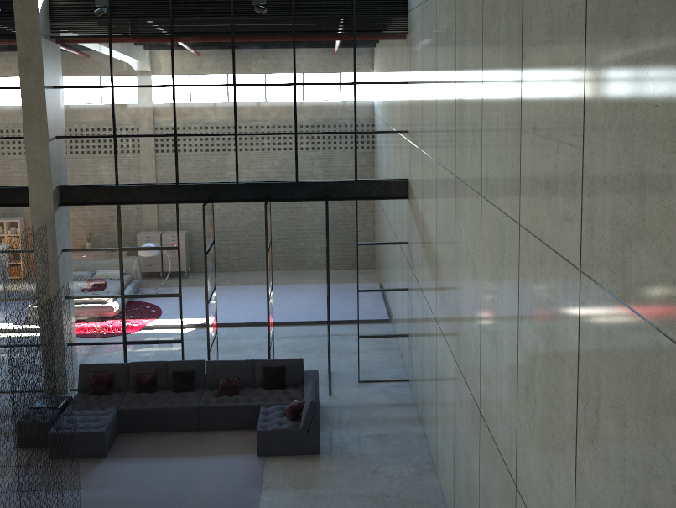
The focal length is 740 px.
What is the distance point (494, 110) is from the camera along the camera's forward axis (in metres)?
6.72

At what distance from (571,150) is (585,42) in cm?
72

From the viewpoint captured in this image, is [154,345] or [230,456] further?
[154,345]

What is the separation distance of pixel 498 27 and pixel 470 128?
5.17ft

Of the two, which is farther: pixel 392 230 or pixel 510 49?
pixel 392 230

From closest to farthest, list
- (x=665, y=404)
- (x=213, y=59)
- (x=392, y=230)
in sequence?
1. (x=665, y=404)
2. (x=213, y=59)
3. (x=392, y=230)

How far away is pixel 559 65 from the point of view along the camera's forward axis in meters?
4.87

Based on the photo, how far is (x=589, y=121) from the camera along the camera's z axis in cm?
439

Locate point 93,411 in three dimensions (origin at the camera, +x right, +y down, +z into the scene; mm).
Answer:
(-3942, 2493, 12385)

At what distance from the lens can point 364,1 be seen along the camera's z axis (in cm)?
1261

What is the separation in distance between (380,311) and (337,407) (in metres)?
1.91

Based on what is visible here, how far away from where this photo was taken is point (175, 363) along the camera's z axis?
43.1ft

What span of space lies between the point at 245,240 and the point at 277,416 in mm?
10160

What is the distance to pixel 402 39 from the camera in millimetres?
12782

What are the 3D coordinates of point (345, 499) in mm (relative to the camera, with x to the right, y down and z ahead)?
(113, 3315, 10652)

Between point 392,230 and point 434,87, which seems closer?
point 434,87

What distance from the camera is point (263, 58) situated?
12792mm

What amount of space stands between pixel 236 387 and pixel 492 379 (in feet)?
21.4

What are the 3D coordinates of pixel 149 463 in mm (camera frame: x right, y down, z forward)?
(-2828, 3098, 11642)

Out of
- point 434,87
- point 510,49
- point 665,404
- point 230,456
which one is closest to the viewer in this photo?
point 665,404

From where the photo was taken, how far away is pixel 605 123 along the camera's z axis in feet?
13.6

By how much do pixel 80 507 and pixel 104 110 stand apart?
21.1 feet

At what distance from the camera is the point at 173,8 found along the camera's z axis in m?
12.5
